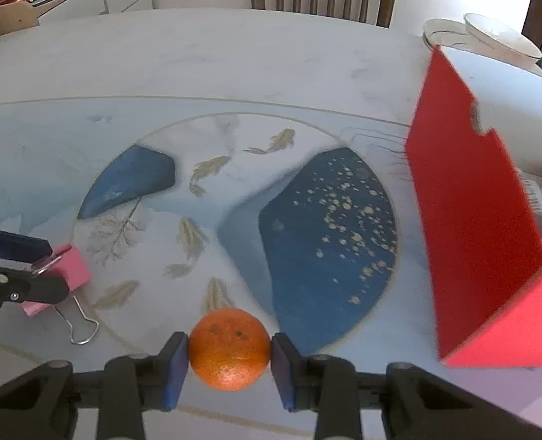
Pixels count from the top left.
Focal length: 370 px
Operator: Is the distance from the camera to the surface at <294, 397> smaller than the distance from the camera to the surface at <238, 271>?
Robot: Yes.
Operator: I need to know: is the surface at <76, 50> nearer the camera than the surface at <469, 144> is?
Robot: No.
Operator: How far away from the viewer does the surface at <524, 72> sit (mm)? A rough figure will do.
Robot: 244 mm.
Operator: Give an estimate of the distance between the surface at <417, 13> and the surface at <373, 264>. [mm] A rough figure will do.
Robot: 1147 mm.
